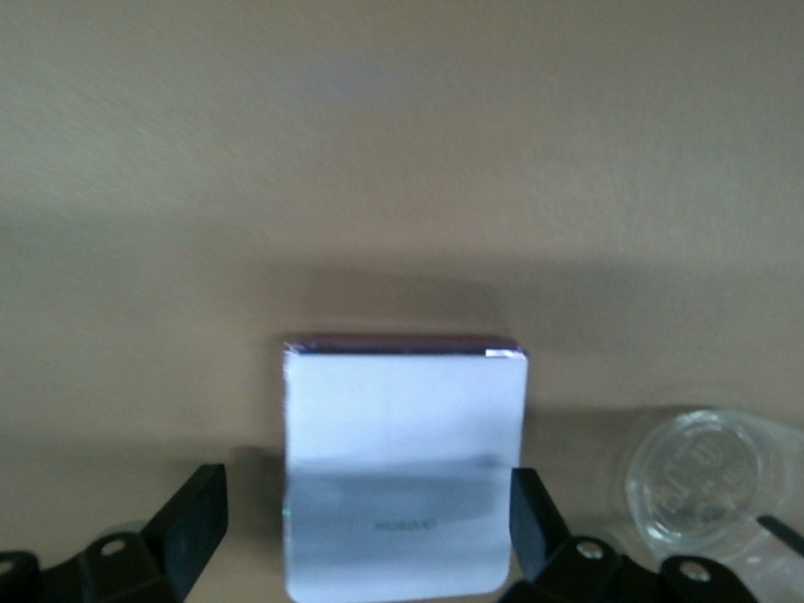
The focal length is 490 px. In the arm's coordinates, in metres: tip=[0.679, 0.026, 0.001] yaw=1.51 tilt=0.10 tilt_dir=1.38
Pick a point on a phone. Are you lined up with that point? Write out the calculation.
Phone: pixel (402, 466)
Where the gripper would land: (373, 480)
Gap right in the picture ≈ 0.009 m
Gap up in the picture ≈ 0.009 m
Picture right, in the arm's axes = (cos(yaw), sin(yaw)) = (cos(1.51), sin(1.51)) = (0.061, 0.998)
Picture up, in the arm's axes = (-sin(yaw), cos(yaw)) = (-0.998, 0.061)
Move = gap right × picture right + gap up × picture up = 0.009 × (0.061, 0.998) + 0.009 × (-0.998, 0.061) = (-0.008, 0.010) m
Goal = tip + move = (0.679, 0.026) + (-0.008, 0.010) = (0.671, 0.036) m
Length of the move = √((-0.008)² + 0.010²) = 0.013 m
Lined up (within 0.02 m)? 0.013 < 0.02, so yes
